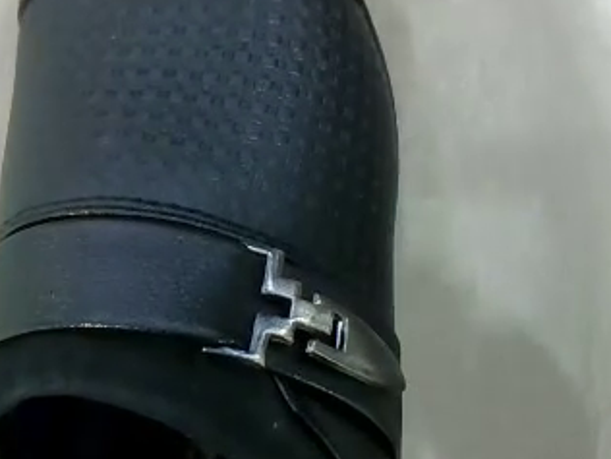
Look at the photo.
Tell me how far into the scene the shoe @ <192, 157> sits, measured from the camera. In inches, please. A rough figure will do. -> The depth is 5 in.
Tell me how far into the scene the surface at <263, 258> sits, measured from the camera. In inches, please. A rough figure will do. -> The depth is 5 in.
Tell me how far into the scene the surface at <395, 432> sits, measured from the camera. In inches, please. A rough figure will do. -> The depth is 5 in.
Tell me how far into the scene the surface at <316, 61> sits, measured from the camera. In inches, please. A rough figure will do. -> The depth is 5 in.
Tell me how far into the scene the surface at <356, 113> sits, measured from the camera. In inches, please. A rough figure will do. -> The depth is 6 in.
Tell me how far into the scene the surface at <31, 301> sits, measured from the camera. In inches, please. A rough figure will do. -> The depth is 4 in.
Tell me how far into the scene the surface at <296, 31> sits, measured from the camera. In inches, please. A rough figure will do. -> Estimated at 5 in.
